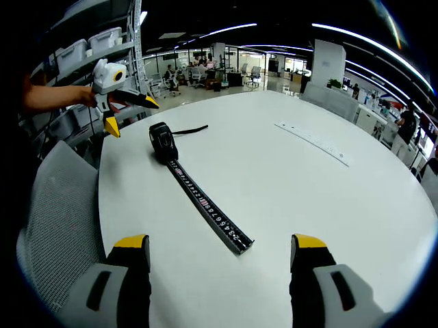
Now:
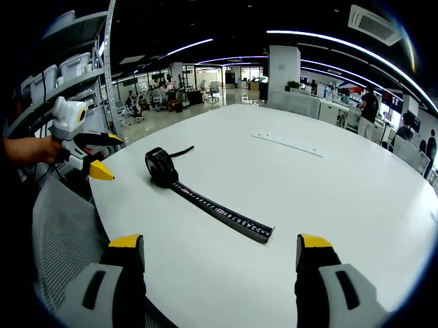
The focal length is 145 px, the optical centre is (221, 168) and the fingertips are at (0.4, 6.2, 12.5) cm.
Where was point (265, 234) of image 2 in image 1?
[241, 245]
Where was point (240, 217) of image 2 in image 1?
[221, 215]
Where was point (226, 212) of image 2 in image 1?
[209, 205]
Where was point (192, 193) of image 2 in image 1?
[185, 175]
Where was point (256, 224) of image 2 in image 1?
[235, 229]
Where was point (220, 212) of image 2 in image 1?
[202, 203]
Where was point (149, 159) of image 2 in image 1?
[151, 133]
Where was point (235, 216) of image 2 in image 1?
[217, 213]
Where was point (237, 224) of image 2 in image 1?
[215, 223]
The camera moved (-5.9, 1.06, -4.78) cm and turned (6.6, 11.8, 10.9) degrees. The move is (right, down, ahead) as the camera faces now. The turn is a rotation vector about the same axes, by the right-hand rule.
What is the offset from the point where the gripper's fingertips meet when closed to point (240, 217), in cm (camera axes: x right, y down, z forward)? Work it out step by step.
Match in image 1: (221, 215)
Lens distortion: small
With the camera's turn undone = (221, 215) rotated by (-6.6, -11.8, -10.9) degrees = (201, 237)
Shift in x = 201 - 240 = -39 px
Pixels from centre = 201 - 221 = -20 px
Depth = (focal length * move right - pixels from centre * move ahead) / shift = (145 * (-5.9) - (-20) * (-4.78)) / (-39) = (-855.5 - 95.6) / (-39) = -951.1 / (-39) = 24.4 cm
Right of the camera: about 3.3 cm
Down from the camera: about 8.6 cm
Offset = (right, down, depth) - fingertips = (3.3, 8.6, 24.4) - (0.4, 6.2, 12.5) = (2.9, 2.4, 11.9) cm
Between the fingers? no
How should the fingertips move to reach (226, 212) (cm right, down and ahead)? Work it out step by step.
Match in image 1: (209, 205)
Lens distortion: small
With the camera's turn undone = (209, 205) rotated by (-6.6, -11.8, -10.9) degrees = (187, 230)
Shift in x = 187 - 226 = -39 px
Pixels from centre = 187 - 221 = -34 px
Depth = (focal length * move right - pixels from centre * move ahead) / shift = (145 * (-5.9) - (-34) * (-4.78)) / (-39) = (-855.5 - 162.52) / (-39) = -1018.02 / (-39) = 26.1 cm
Right of the camera: about 0.8 cm
Down from the camera: about 8.2 cm
Offset = (right, down, depth) - fingertips = (0.8, 8.2, 26.1) - (0.4, 6.2, 12.5) = (0.4, 2.0, 13.6) cm
Between the fingers? no
